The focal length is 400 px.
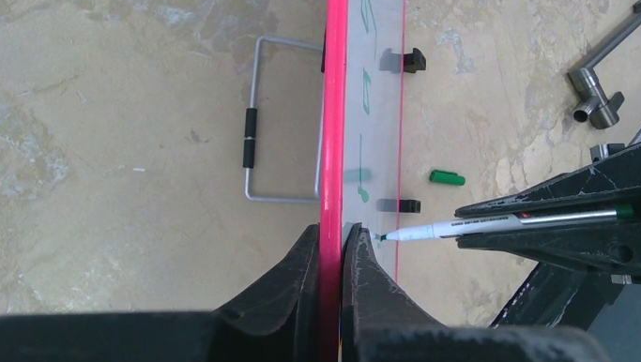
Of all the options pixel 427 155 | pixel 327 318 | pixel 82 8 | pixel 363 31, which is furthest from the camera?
pixel 427 155

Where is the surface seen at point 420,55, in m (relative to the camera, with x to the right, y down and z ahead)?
(0.102, -0.127, 0.398)

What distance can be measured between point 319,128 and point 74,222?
22.3cm

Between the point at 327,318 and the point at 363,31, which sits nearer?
the point at 327,318

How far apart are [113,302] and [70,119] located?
0.500ft

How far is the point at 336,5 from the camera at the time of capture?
11.5 cm

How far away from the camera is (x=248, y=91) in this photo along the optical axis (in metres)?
0.377

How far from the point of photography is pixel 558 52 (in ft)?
1.596

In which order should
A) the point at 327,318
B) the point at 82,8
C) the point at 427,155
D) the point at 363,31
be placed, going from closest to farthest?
1. the point at 327,318
2. the point at 363,31
3. the point at 82,8
4. the point at 427,155

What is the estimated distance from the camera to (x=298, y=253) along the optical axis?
0.114 metres

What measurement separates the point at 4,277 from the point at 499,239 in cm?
35.8

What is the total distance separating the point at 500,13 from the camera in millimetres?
460

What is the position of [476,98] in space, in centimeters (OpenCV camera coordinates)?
(18.1, -9.5, 45.0)

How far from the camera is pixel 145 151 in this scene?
0.354 m

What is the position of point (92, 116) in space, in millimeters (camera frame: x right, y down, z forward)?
(-185, -53, 343)

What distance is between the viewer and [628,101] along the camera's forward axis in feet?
1.713

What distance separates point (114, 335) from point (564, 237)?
197mm

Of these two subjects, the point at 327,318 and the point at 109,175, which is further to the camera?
the point at 109,175

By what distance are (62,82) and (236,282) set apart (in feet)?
0.717

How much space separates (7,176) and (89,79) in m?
0.096

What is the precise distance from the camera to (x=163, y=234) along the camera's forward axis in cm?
35.8

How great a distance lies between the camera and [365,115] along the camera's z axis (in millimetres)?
157
